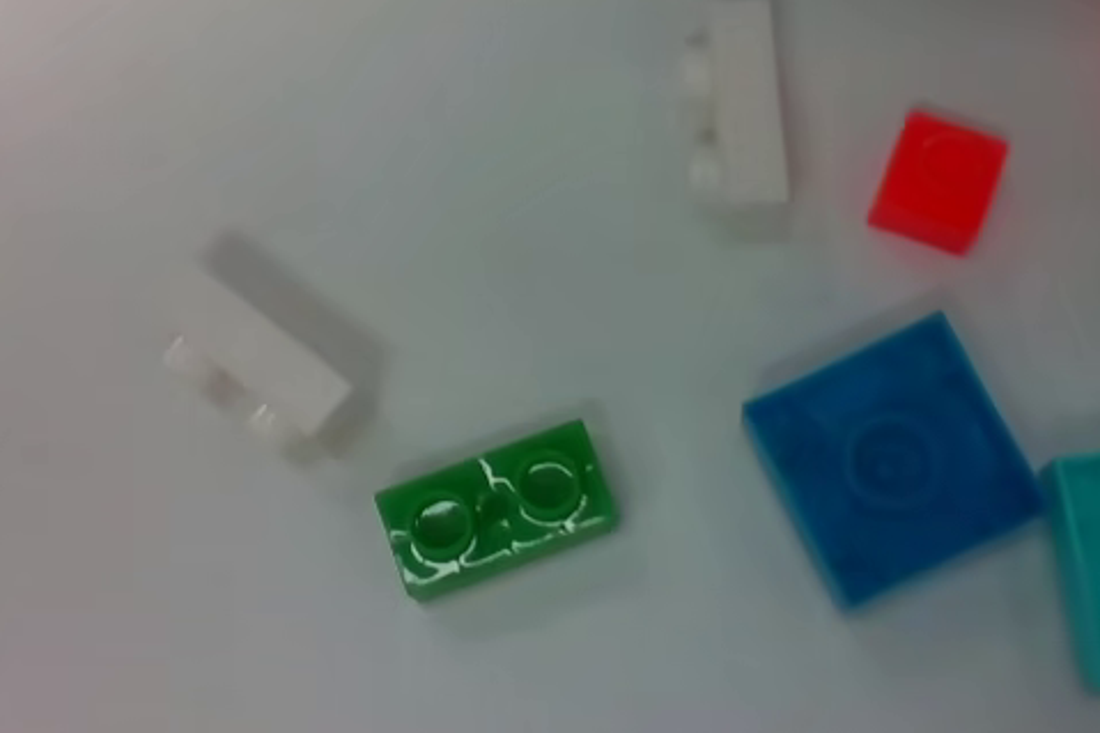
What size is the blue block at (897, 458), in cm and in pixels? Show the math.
Actual size ≈ 3.3 cm
Opposite edges: (790, 512), (996, 409)
Size in pixels = sqrt((996 - 790)^2 + (512 - 409)^2) = 230 px
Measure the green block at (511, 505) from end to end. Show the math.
Actual size ≈ 3.1 cm
Opposite edges: (393, 549), (602, 472)
Size in pixels = sqrt((602 - 393)^2 + (549 - 472)^2) = 223 px
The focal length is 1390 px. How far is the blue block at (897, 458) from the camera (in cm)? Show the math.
Distance from the camera = focal length * actual size / size in pixels = 1390 * 3.3 / 230 = 19.9 cm
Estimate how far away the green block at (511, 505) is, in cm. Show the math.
Distance from the camera = focal length * actual size / size in pixels = 1390 * 3.1 / 223 = 19.3 cm
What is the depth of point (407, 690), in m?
0.197
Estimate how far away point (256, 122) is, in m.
0.217
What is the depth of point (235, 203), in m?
0.214
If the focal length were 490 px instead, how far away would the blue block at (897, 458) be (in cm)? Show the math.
Distance from the camera = focal length * actual size / size in pixels = 490 * 3.3 / 230 = 7.0 cm
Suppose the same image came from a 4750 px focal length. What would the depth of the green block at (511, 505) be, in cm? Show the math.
Distance from the camera = focal length * actual size / size in pixels = 4750 * 3.1 / 223 = 66.0 cm
